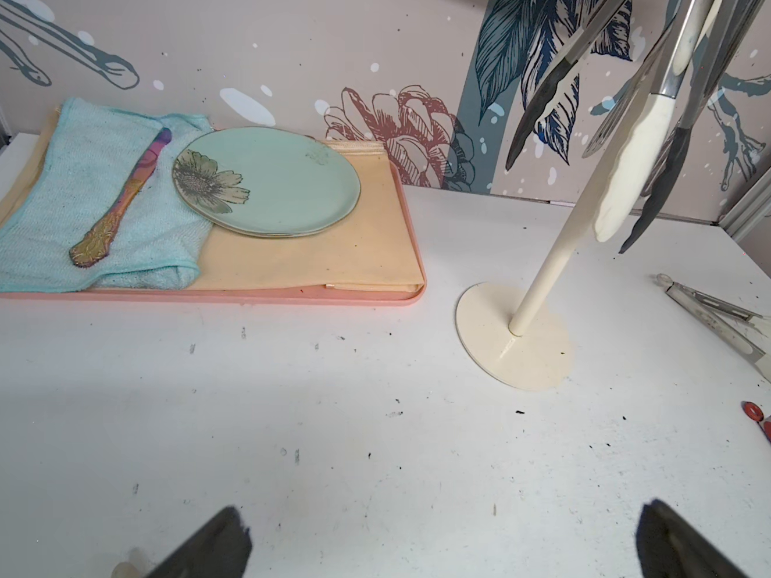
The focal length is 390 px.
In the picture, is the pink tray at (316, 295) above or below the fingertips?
In the picture, the pink tray at (316, 295) is above the fingertips.
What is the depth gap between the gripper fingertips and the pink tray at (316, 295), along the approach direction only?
0.285 meters along the approach axis.
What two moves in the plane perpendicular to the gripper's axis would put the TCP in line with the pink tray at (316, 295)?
Shift 0.118 meters left and 0.082 meters down.
